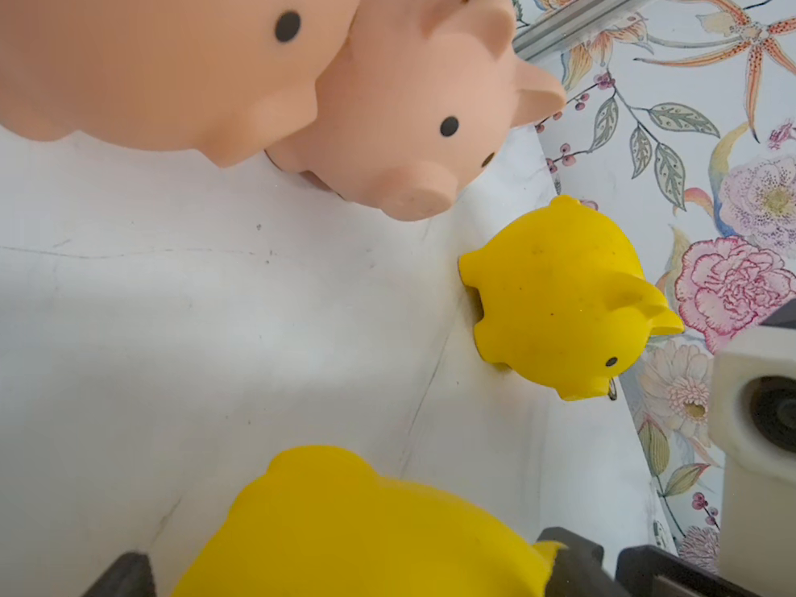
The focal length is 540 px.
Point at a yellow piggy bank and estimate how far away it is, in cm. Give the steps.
Location: (577, 312)
Edge pixels: (484, 359), (636, 256)
Apparent size = √((636 - 484)² + (359 - 256)²) = 184 px
Real size ≈ 10.8 cm
Distance = focal length × real size / apparent size = 540 × 10.8 / 184 = 31.7 cm
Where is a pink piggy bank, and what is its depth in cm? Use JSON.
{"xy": [426, 90], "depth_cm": 19.1}
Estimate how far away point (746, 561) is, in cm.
15.3
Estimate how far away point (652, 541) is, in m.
0.567
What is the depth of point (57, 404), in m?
0.132
